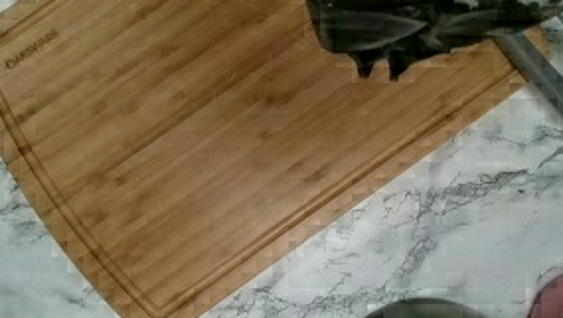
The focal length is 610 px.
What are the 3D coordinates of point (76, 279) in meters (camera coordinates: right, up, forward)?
(-0.165, -0.097, 0.486)

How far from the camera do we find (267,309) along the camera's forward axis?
49.3 cm

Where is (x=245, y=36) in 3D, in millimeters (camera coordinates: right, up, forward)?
(-29, 99, 495)

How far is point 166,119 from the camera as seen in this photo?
0.49 metres

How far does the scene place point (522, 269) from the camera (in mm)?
495

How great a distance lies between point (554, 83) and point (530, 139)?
0.05 metres

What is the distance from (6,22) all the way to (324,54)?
10.31 inches

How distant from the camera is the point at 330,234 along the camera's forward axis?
1.643 ft

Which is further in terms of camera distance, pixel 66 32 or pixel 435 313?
pixel 66 32

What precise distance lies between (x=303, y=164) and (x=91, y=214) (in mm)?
173

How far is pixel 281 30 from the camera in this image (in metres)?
0.49

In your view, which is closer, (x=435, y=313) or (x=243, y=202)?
(x=435, y=313)

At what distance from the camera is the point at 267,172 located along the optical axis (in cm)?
48.7

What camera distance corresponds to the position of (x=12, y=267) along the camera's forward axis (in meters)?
0.49

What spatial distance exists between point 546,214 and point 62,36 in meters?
0.42

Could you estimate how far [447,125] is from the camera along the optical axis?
0.49m

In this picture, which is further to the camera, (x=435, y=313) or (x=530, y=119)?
(x=530, y=119)
